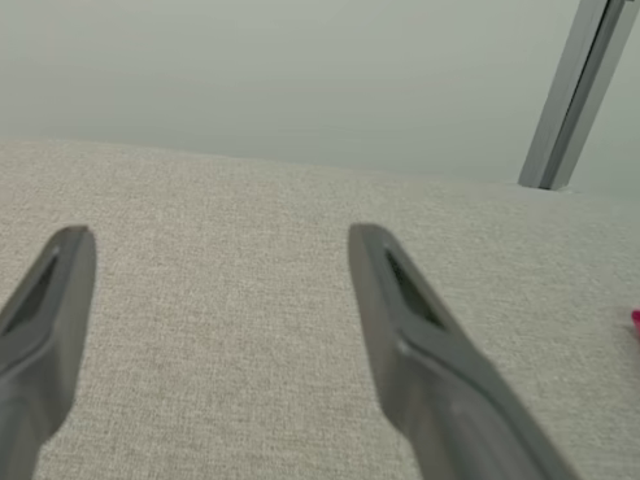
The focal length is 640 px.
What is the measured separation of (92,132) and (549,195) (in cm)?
47.7

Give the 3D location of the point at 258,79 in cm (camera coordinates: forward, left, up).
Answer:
(66.8, 6.6, 17.1)

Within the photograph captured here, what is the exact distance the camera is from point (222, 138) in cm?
70.4

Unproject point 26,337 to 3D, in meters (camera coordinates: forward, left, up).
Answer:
(0.076, 0.036, -0.012)

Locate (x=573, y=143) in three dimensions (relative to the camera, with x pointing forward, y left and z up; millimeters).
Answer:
(753, -284, 111)

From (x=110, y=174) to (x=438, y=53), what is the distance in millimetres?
399

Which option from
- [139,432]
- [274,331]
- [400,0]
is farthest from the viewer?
[400,0]

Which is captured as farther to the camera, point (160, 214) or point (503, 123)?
point (503, 123)

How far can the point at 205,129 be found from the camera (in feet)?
2.283

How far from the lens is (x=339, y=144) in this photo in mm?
719

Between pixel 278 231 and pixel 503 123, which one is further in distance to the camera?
pixel 503 123

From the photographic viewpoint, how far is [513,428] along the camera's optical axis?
0.239ft

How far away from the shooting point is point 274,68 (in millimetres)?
662

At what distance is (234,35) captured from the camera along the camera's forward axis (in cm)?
63.8

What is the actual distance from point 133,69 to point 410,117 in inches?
12.13

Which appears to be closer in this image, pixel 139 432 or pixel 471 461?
pixel 471 461

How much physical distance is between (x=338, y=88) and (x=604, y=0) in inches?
11.12

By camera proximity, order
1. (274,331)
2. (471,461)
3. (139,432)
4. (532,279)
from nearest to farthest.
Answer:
(471,461) → (139,432) → (274,331) → (532,279)

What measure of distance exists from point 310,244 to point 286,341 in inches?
3.27

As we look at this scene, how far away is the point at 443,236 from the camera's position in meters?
0.389

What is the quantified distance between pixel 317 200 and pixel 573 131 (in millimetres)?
454

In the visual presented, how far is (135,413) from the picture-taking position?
0.244 meters

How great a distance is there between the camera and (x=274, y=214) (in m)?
0.384
